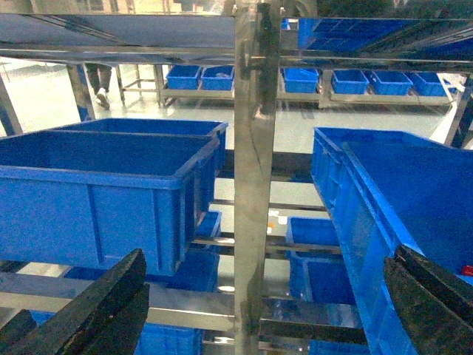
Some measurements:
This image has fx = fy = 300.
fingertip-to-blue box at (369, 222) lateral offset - right: 17.1 centimeters
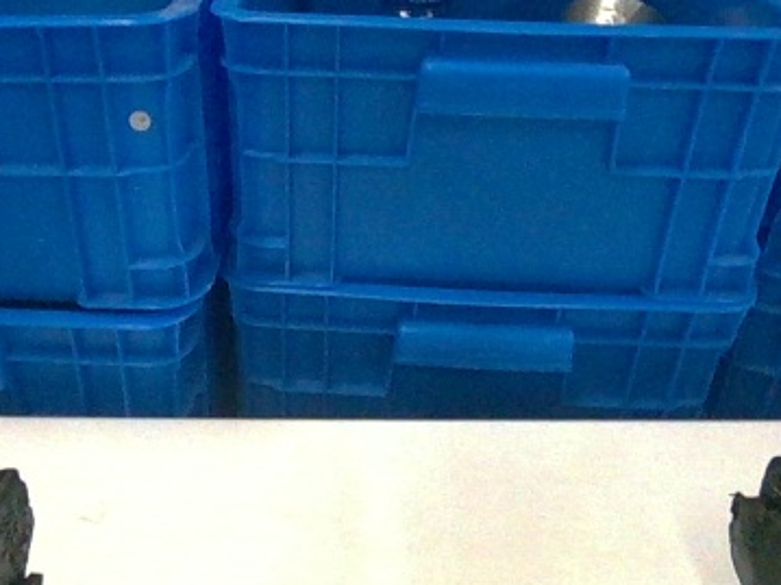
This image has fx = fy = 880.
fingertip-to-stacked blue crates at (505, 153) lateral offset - right: 9.3 centimeters
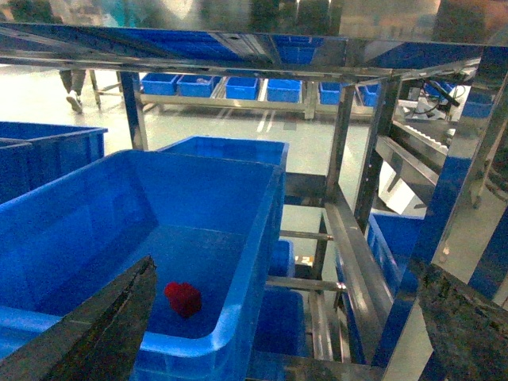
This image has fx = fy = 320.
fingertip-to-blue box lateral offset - left: 0.9 centimeters
